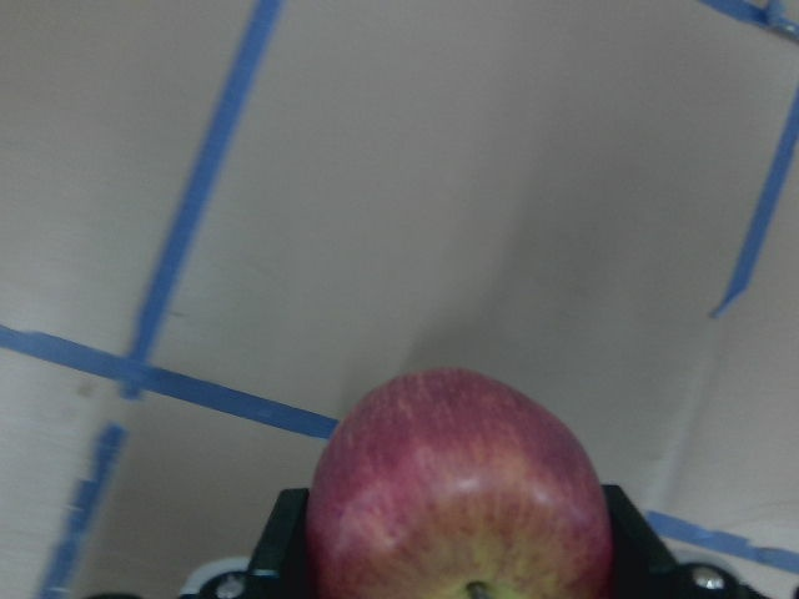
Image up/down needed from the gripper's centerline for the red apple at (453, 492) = up
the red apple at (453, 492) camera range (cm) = 12.5
